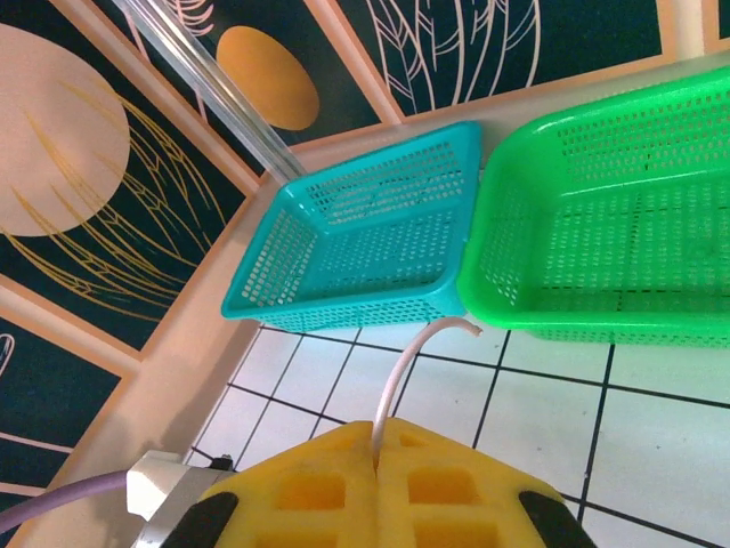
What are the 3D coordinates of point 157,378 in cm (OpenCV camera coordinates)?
(-31.5, 15.2, 68.4)

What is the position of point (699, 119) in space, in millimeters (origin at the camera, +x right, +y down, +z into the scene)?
(316, -150, 421)

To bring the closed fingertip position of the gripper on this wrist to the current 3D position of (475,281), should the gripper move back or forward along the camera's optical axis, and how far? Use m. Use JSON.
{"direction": "forward", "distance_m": 0.326}

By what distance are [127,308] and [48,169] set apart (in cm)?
20.8

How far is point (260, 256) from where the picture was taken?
2.214 ft

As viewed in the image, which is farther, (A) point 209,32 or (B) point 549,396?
(A) point 209,32

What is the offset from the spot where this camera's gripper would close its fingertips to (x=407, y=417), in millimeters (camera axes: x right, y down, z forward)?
(44, 113, 388)

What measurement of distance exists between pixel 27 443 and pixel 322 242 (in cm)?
48.5

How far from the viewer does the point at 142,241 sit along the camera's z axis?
26.04 inches

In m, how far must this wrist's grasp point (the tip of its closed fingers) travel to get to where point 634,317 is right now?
0.292

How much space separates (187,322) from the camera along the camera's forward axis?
71.7 cm

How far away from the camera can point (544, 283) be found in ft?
1.574

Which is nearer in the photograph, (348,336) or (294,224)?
(348,336)

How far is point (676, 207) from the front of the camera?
0.446 meters

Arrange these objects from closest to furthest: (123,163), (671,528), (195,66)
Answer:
(671,528) → (123,163) → (195,66)

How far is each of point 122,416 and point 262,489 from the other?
69.1 centimetres

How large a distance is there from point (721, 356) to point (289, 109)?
2.092 feet

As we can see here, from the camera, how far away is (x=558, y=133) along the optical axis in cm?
48.5

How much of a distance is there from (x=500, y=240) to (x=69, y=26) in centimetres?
61.0

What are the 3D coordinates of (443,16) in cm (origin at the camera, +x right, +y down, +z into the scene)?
(8.6, -28.6, 48.9)

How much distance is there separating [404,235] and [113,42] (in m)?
0.487

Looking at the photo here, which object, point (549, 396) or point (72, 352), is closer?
point (549, 396)

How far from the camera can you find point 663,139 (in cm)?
44.7

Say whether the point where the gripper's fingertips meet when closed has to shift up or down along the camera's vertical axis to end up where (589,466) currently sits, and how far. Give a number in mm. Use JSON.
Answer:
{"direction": "down", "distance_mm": 118}

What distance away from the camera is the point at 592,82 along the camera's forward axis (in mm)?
480

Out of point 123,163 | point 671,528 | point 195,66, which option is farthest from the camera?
point 195,66

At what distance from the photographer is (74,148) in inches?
23.30
